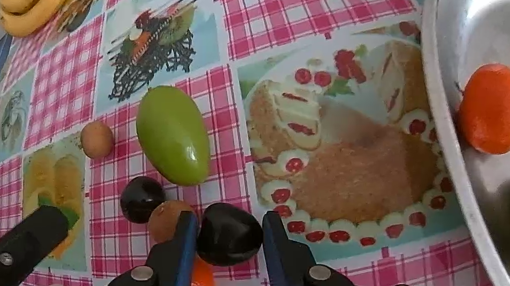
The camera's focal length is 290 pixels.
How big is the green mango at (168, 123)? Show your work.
Physical size ≈ 5.4 cm
Opposite edges: (156, 87), (189, 185)
Size in pixels = √((189 - 156)² + (185 - 87)²) = 103 px
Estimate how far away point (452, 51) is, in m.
0.102
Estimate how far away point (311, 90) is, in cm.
14.2
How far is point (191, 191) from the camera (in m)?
0.156
